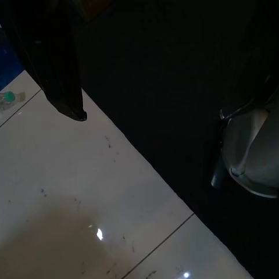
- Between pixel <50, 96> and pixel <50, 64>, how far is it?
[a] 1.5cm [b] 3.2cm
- [a]
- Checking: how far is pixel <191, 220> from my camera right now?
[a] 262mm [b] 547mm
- [b]
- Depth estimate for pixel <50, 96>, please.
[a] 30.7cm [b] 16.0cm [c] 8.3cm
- [c]
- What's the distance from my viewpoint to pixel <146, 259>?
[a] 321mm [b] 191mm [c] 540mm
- [c]
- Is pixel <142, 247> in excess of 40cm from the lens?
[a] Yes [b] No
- [a]
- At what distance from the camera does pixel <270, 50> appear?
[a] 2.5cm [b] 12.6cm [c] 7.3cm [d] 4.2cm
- [c]
